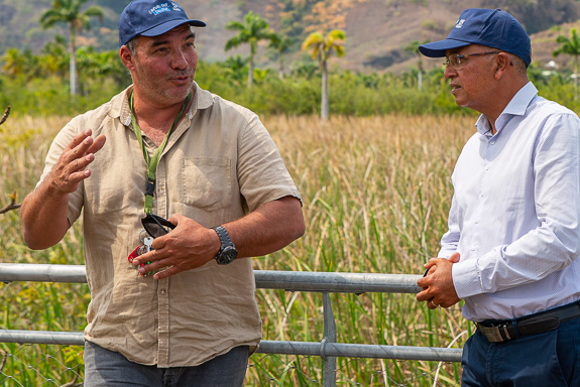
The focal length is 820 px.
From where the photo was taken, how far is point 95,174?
2367 millimetres

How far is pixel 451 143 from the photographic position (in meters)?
10.6

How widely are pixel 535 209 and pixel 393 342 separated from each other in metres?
1.82

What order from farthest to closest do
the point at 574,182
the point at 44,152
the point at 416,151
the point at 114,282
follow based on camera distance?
the point at 44,152, the point at 416,151, the point at 114,282, the point at 574,182

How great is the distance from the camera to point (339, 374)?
150 inches

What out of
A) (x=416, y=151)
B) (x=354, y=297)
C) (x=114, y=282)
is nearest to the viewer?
(x=114, y=282)

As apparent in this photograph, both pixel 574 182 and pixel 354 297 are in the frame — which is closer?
pixel 574 182

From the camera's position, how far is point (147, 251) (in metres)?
2.16

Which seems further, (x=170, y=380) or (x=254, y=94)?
(x=254, y=94)

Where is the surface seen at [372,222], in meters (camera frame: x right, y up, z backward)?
(0.50, -0.17, -4.95)

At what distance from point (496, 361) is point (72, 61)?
68.0 metres

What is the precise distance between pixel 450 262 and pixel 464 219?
0.58 ft

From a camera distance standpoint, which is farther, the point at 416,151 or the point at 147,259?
the point at 416,151

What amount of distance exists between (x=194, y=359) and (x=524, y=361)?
34.0 inches

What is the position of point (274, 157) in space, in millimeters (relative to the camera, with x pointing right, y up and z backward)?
(-42, 102, -2338)

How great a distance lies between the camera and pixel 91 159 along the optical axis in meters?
2.13

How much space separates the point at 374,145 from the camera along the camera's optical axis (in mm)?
10685

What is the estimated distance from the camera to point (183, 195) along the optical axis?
2.28 meters

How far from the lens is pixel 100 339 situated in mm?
2315

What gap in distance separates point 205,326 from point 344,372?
166 centimetres

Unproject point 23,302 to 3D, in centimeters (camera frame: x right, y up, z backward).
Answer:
(-177, -72, -571)

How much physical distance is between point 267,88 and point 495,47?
124 feet

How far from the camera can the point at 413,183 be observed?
694 cm
